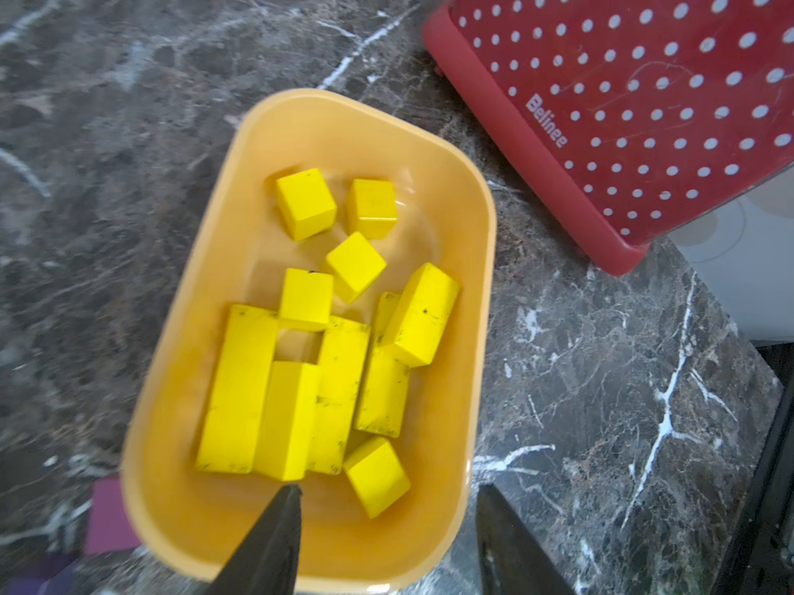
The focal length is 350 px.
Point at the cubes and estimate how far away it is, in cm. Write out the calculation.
Position in the image: (305, 203)
Edge pixels: (281, 212), (331, 194)
Span in pixels = sqrt((331 - 281)**2 + (212 - 194)**2) = 53 px
Real span ~ 3.5 cm
Distance = focal length * real span / span in pixels = 350 * 3.5 / 53 = 23.1 cm
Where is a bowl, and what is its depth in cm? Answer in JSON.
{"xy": [487, 224], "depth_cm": 22.7}
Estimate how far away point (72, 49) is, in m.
0.238
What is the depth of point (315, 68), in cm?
29.2
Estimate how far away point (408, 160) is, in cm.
24.4
